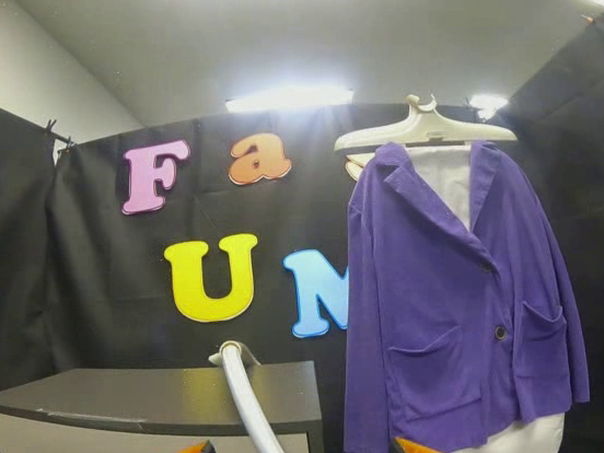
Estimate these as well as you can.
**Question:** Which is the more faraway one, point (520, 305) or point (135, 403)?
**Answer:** point (520, 305)

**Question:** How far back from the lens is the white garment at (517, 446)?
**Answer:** 40.3 centimetres

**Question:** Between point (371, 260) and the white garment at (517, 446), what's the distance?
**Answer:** 45.2 centimetres

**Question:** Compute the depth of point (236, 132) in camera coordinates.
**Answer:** 133.4 centimetres

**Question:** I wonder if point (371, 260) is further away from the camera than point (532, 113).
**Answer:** no

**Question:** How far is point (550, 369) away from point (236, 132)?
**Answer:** 129.7 centimetres

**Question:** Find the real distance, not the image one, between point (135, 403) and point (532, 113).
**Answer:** 151.9 centimetres

